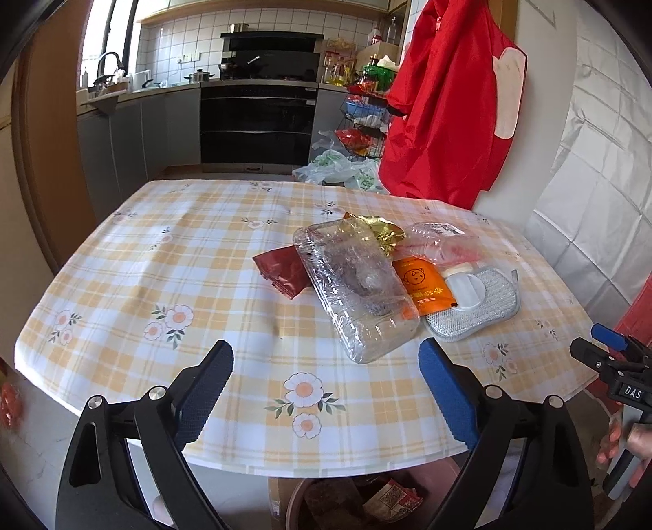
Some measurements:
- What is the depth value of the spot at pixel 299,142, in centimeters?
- approximately 175.4 cm
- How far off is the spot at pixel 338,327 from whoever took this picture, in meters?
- approximately 0.265 m
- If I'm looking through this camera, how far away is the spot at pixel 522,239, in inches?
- approximately 24.7 in
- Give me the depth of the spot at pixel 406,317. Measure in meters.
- approximately 0.277 m
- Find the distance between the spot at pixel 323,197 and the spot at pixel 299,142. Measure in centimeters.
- approximately 146.9 cm
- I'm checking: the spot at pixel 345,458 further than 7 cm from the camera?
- yes
